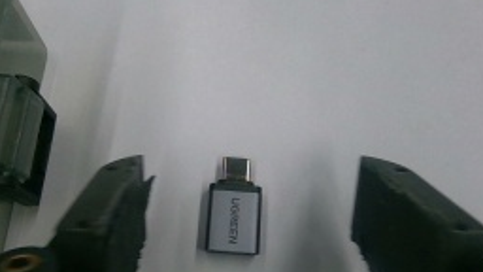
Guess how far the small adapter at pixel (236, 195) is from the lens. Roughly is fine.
Approximately 11cm.
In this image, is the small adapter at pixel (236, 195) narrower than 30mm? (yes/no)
yes
